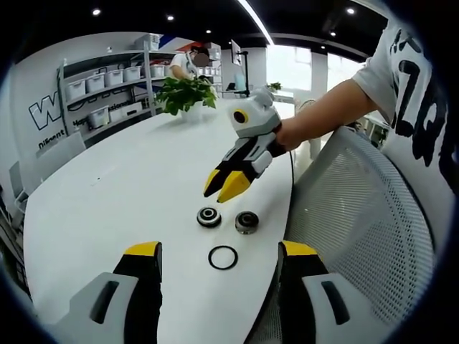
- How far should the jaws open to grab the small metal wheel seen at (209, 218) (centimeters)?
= 4.4
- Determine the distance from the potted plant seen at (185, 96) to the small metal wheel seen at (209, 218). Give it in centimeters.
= 74.9
